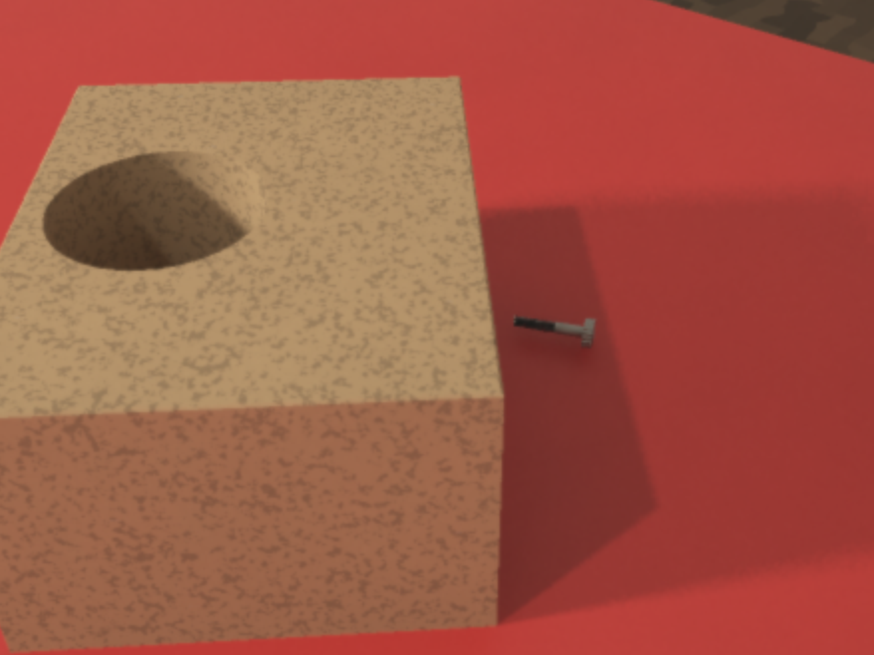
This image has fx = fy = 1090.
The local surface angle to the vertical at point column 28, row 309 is 90 deg.
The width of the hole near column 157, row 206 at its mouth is 4 centimetres.
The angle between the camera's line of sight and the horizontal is 39 deg.
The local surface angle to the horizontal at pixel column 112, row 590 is 90 deg.
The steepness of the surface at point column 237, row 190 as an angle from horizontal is 90 deg.
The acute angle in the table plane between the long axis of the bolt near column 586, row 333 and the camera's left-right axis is 16 deg.
